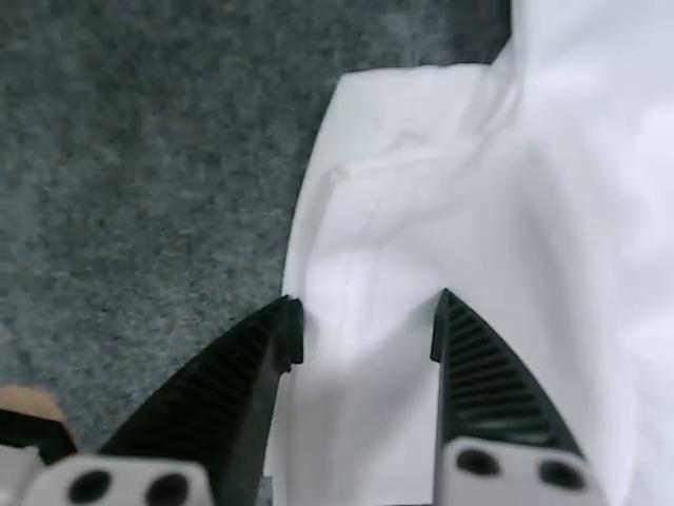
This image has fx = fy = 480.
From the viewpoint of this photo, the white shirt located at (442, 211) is eleven centimetres away.
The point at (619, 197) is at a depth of eleven centimetres.
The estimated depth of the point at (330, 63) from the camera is ten centimetres.
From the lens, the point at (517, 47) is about ten centimetres away.
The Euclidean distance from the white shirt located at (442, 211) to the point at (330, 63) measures four centimetres.
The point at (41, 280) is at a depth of eleven centimetres.
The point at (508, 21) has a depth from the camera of ten centimetres.
